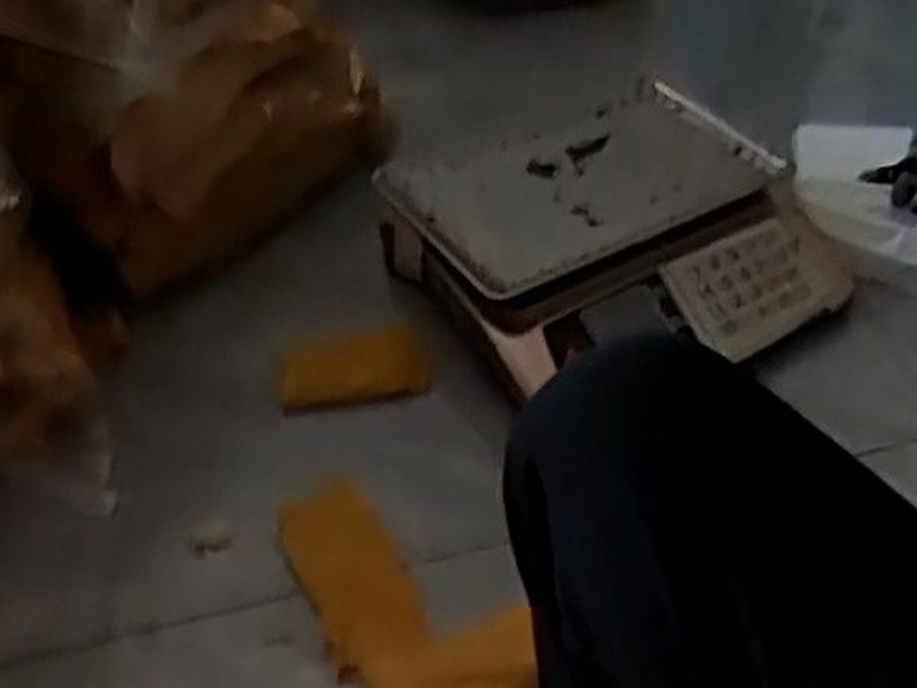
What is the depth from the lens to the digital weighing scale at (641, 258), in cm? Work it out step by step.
Edges: (407, 281), (780, 156)
Physical size across the line of sight: about 36.6 cm
Apparent size = sqrt((780 - 407)^2 + (281 - 156)^2) = 393 px
Focal length: about 1230 px
Depth = focal length * physical size / apparent size = 1230 * 36.6 / 393 = 114.5 cm
